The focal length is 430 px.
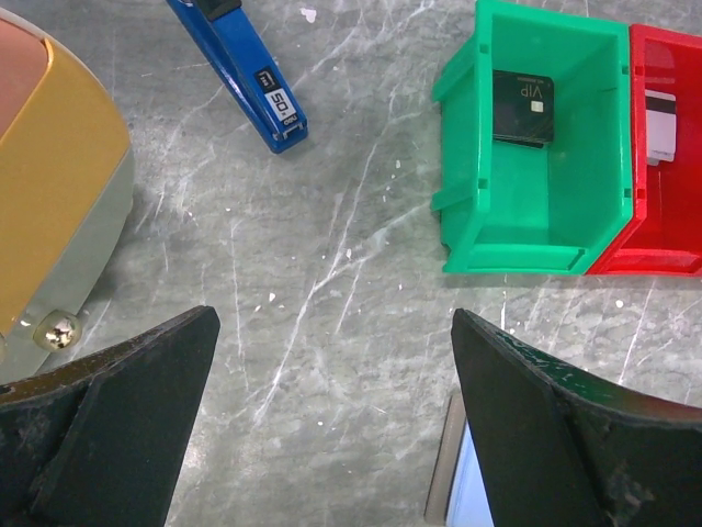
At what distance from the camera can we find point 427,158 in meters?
0.35

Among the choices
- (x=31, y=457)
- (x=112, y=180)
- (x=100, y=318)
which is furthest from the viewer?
(x=100, y=318)

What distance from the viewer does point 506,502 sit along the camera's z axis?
0.339 feet

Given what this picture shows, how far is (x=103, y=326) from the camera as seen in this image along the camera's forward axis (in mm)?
295

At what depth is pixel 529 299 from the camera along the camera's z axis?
366 mm

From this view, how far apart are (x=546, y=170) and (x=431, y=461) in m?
0.26

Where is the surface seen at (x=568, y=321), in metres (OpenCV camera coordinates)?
(0.191, 0.048, 0.373)

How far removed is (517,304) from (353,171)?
0.18 metres

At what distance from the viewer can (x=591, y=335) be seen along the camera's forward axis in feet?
1.24

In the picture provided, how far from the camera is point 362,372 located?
33.3 centimetres

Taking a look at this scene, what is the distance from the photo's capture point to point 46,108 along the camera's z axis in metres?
0.14

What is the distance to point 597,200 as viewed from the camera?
317 mm

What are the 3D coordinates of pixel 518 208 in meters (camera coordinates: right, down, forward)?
(0.144, -0.050, 0.367)

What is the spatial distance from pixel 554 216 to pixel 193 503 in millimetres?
361

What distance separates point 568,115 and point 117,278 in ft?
1.21

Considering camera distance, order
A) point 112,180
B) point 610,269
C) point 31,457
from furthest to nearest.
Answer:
point 610,269 > point 112,180 > point 31,457

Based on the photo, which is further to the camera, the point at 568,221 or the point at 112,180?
the point at 568,221

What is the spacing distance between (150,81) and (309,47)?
0.399 ft

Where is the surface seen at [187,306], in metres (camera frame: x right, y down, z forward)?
(-0.117, 0.029, 0.308)

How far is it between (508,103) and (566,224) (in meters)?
0.11

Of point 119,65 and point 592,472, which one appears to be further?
point 119,65

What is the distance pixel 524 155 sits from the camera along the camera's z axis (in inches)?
14.55

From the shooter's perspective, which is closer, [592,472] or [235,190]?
[592,472]
